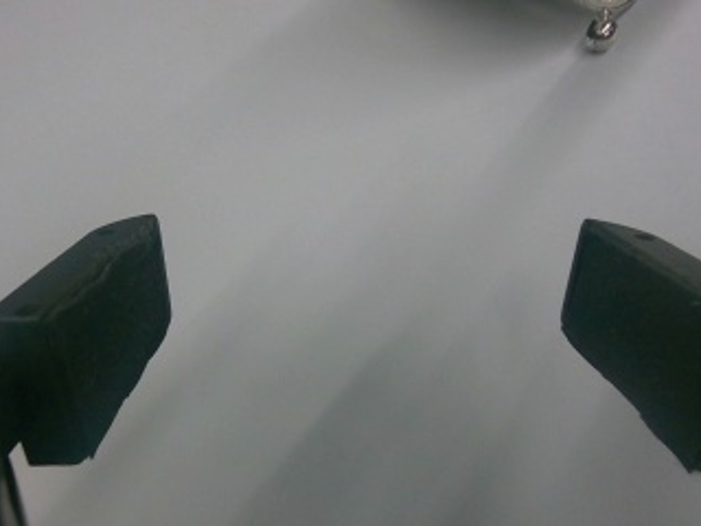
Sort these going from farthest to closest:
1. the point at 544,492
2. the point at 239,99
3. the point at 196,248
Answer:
the point at 239,99
the point at 196,248
the point at 544,492

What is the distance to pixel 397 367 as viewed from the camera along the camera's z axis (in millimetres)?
135

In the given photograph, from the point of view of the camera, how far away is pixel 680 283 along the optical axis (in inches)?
2.91

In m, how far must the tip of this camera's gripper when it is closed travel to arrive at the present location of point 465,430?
0.06

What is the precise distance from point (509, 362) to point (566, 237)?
0.05 metres

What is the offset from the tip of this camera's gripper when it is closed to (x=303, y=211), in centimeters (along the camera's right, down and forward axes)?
(-1.8, -1.4, 6.4)

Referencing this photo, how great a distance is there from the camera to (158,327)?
9.0 centimetres

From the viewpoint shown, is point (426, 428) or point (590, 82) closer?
point (426, 428)

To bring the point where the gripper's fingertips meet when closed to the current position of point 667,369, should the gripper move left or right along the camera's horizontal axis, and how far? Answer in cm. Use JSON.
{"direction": "right", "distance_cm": 4.9}

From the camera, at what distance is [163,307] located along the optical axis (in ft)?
0.30

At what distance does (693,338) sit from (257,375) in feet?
0.35

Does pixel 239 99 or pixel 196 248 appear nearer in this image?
pixel 196 248

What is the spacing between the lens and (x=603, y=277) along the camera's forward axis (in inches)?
3.47

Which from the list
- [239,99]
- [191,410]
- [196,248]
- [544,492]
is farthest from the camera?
[239,99]

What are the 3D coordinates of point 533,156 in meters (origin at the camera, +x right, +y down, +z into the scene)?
(0.064, -0.037, 0.169)

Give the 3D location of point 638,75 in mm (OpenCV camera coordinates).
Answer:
(109, -71, 182)

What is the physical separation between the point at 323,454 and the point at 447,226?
0.08m

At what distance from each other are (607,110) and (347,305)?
120mm

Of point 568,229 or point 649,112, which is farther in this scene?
point 649,112

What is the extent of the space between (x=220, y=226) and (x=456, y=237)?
84 millimetres

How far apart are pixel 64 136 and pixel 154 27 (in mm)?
85

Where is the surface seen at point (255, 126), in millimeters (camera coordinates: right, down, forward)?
(-41, -58, 200)

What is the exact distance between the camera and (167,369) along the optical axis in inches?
5.72

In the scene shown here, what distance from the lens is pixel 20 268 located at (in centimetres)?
17.6

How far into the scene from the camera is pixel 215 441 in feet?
0.43

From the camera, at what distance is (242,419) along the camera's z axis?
5.26 inches

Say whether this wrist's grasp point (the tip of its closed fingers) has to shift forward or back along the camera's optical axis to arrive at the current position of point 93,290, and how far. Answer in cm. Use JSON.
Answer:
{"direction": "back", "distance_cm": 3.7}
